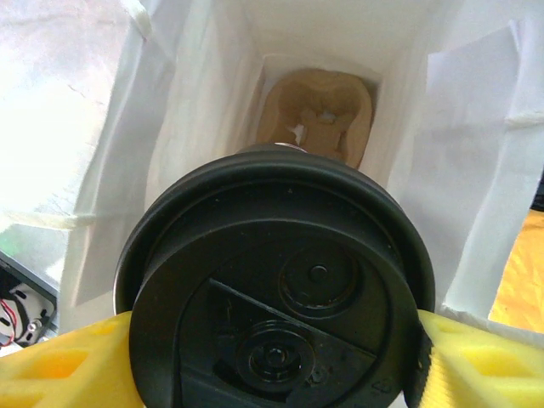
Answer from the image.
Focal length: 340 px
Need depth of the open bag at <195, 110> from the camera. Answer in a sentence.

I'd say 36.9 cm.

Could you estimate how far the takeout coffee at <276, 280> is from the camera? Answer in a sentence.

The camera is 7.7 cm from the takeout coffee at <276, 280>.

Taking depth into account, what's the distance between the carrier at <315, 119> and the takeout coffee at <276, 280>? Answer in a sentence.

That's roughly 30.1 cm.

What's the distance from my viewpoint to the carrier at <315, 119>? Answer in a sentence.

That's 35.4 cm.

